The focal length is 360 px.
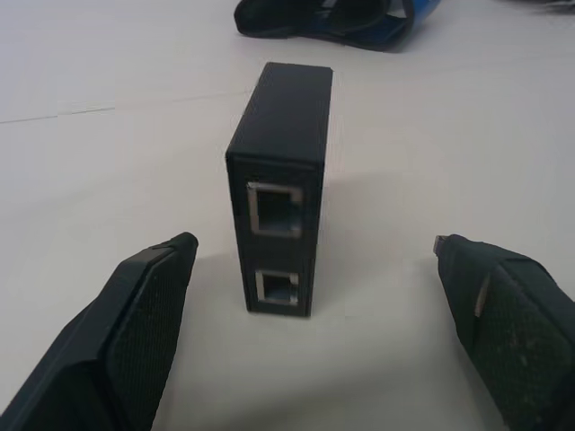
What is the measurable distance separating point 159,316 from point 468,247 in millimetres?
71

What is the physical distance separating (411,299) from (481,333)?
0.100ft

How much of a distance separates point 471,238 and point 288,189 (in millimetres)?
78

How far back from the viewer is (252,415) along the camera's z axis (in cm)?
8.2

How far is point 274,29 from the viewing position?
249mm

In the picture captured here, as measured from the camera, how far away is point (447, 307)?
0.334 feet

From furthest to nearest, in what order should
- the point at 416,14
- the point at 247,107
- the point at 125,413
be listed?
the point at 416,14
the point at 247,107
the point at 125,413

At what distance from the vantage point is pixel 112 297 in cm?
6.4

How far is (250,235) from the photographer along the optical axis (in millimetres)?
81

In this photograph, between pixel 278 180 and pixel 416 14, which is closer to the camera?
pixel 278 180

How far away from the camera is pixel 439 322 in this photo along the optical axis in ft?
0.325

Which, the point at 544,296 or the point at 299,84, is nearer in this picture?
the point at 544,296

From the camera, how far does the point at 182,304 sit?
3.38 inches

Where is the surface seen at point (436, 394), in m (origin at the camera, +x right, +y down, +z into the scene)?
(0.037, 0.044, 0.086)

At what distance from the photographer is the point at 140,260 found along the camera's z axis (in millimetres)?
75

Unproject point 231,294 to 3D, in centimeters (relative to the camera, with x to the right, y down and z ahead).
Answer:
(-1.7, 2.3, 10.5)
